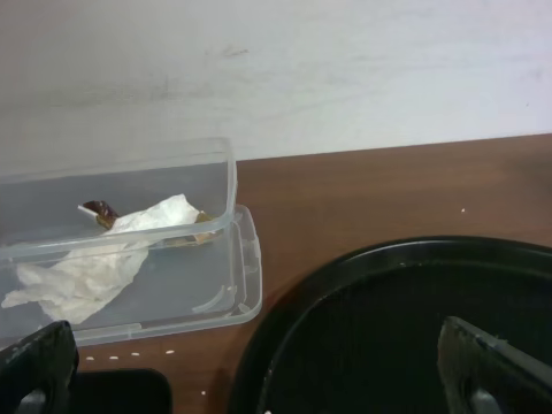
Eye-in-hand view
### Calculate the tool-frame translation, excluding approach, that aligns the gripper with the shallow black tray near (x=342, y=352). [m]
You'd move 0.063 m to the right and 0.152 m down.

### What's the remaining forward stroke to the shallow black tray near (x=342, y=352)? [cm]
13.6 cm in the pointing direction.

